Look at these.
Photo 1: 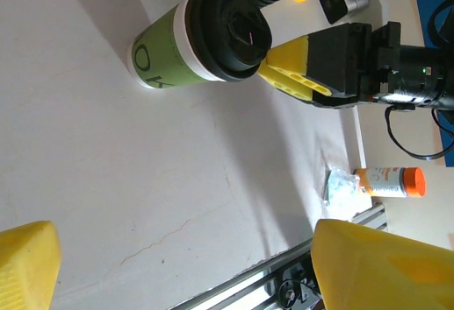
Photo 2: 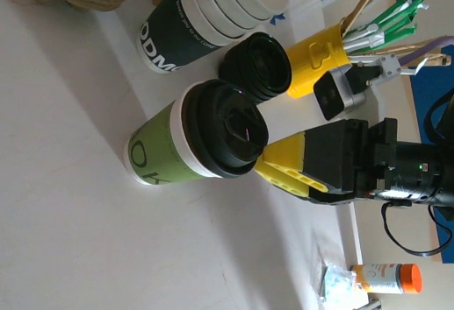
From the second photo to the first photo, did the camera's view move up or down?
Down.
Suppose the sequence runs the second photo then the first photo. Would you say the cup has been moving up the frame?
Yes.
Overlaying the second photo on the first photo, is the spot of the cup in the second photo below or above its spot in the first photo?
Below.
